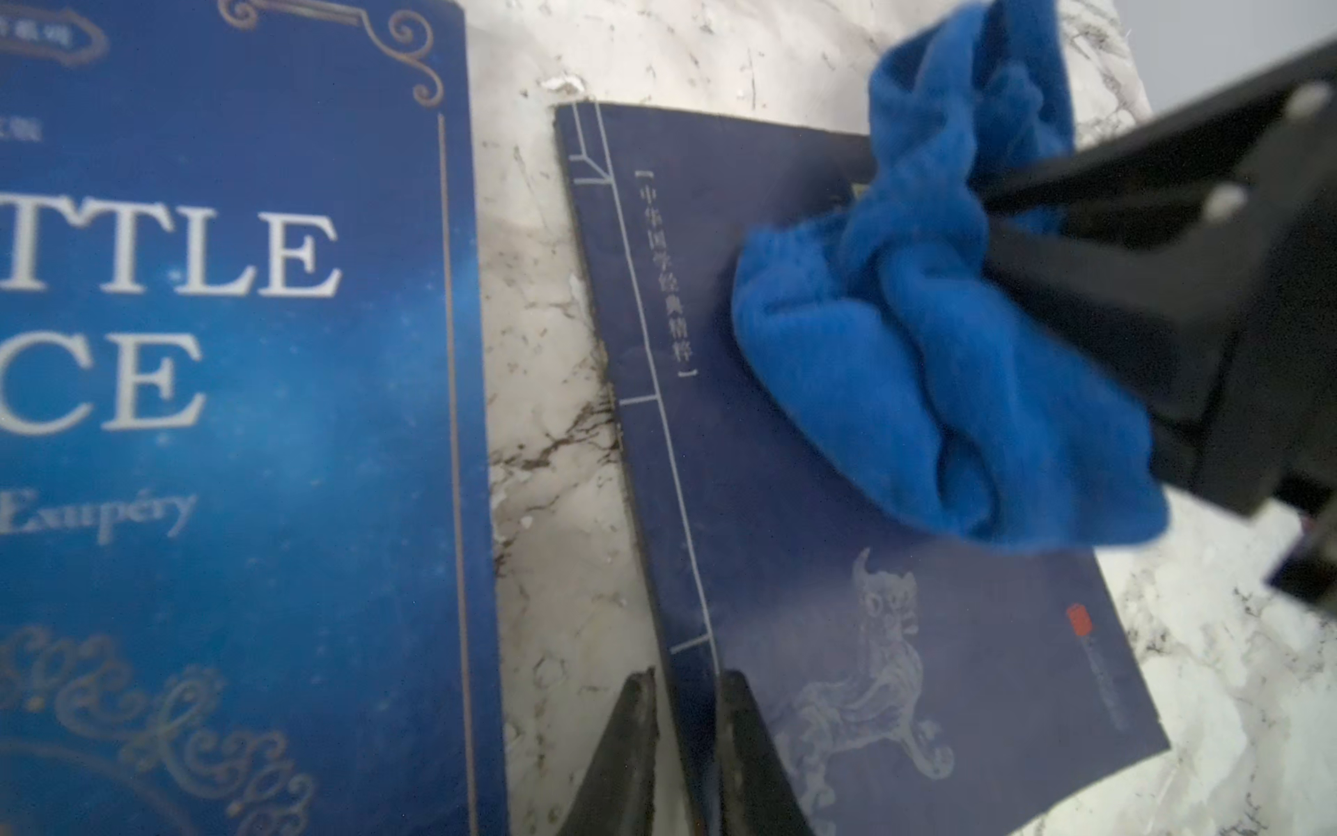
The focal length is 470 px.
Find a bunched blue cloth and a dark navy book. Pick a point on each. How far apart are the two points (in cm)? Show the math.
Bunched blue cloth: pixel (926, 363), depth ≈ 10.0 cm
Dark navy book: pixel (832, 507), depth ≈ 11.9 cm
Difference across the image ≈ 3.5 cm
Depth difference = 11.9 - 10.0 = 1.9 cm
Distance = √(difference across the image² + depth difference²) = √(3.5² + 1.9²) = 4.0 cm
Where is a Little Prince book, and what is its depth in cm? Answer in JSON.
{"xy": [254, 363], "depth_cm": 7.7}
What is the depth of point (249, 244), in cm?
8.0
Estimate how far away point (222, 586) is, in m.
0.070
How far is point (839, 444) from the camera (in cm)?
10.8
